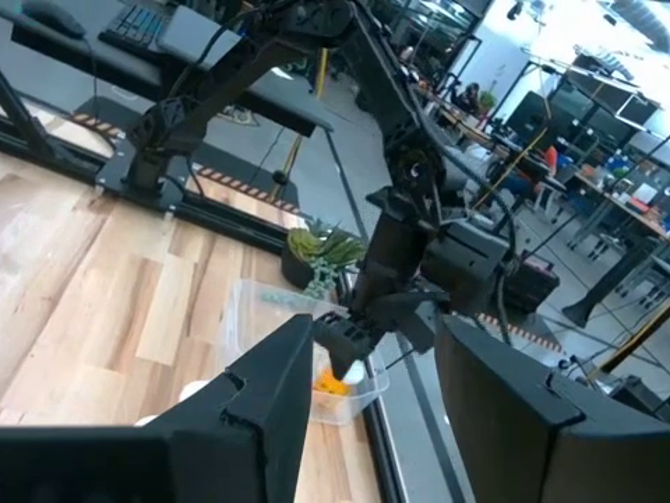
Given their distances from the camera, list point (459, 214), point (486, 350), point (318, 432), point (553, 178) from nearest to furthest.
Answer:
point (486, 350) < point (459, 214) < point (318, 432) < point (553, 178)

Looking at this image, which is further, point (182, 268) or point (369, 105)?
point (182, 268)

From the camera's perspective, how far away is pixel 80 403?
0.42 metres

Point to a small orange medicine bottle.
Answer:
(332, 383)

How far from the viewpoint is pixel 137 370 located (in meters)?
0.48

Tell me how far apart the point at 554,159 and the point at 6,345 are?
202.92 inches

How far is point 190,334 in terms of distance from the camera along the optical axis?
0.56m

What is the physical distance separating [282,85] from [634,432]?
1.31 meters

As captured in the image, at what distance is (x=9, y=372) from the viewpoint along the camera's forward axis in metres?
0.41

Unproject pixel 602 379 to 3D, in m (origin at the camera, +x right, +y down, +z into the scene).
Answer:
(1.857, 0.887, 3.103)

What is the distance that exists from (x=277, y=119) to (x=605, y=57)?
17.882ft

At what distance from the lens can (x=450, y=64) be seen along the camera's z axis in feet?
18.02

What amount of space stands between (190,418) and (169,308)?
549mm

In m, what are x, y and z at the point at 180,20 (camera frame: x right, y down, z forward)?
(-0.427, -0.640, 1.252)

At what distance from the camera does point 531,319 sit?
377.3 cm

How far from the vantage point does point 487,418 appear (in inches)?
3.06

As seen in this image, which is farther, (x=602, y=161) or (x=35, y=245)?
(x=602, y=161)

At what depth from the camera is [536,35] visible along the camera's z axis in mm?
5349
